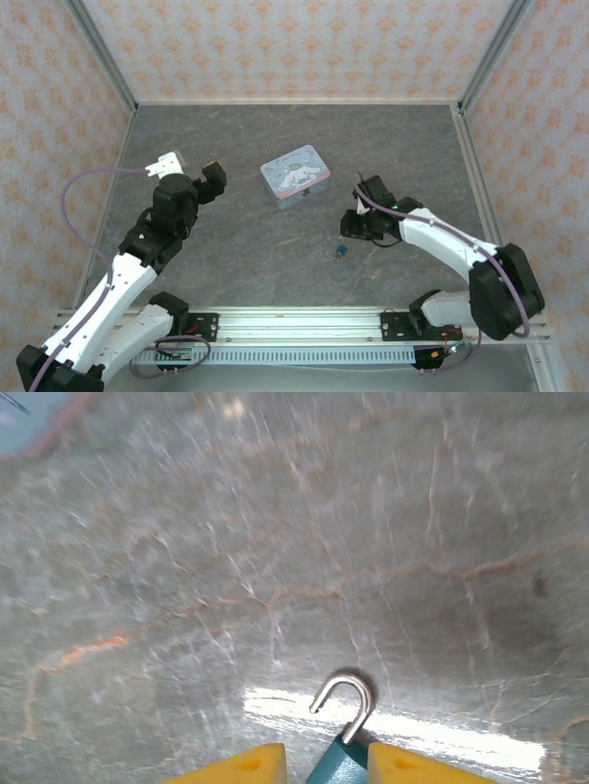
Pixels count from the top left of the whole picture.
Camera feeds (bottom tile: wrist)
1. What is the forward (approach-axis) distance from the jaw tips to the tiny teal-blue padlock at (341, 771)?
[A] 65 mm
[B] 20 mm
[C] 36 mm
[C]
